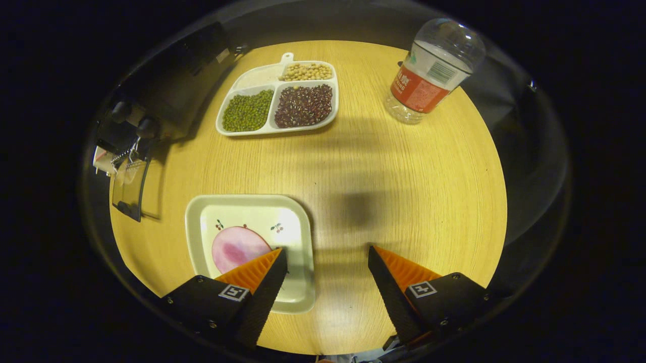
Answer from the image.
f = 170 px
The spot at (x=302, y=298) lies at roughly 132 mm from the camera.
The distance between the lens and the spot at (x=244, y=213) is 150 mm.
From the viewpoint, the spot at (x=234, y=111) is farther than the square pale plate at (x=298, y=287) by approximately 28 mm.
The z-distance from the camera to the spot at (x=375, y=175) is 158 mm.
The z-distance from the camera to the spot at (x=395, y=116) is 167 mm.
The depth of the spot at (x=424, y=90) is 101 mm.
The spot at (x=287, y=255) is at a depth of 142 mm.
